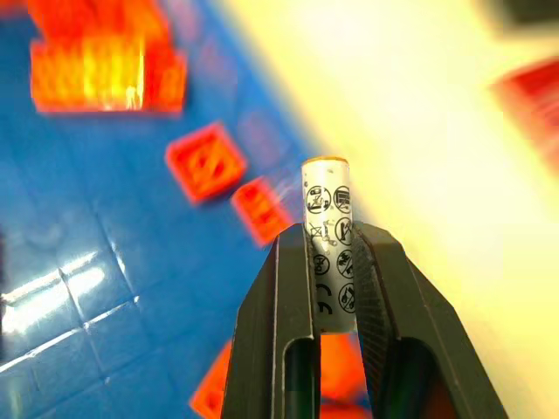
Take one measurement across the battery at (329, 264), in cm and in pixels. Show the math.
Real size ≈ 4.8 cm
Opposite edges: (325, 156), (333, 332)
Size in pixels = √((333 − 325)² + (332 − 156)²) = 176 px
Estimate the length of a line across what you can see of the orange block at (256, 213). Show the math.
Real size ≈ 2.3 cm
Opposite edges: (244, 222), (278, 199)
Size in pixels = √((278 − 244)² + (222 − 199)²) = 41 px
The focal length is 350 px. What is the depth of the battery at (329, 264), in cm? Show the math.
Depth = focal length × real size / size in pixels = 350 × 4.8 / 176 = 9.5 cm
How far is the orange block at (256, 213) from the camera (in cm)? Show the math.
Depth = focal length × real size / size in pixels = 350 × 2.3 / 41 = 19.6 cm
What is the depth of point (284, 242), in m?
0.083
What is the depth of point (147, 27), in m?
0.215
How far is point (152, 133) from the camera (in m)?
0.203
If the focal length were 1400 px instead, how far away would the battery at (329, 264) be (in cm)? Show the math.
Depth = focal length × real size / size in pixels = 1400 × 4.8 / 176 = 38.2 cm
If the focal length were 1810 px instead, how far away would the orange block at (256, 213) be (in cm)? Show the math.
Depth = focal length × real size / size in pixels = 1810 × 2.3 / 41 = 101.5 cm
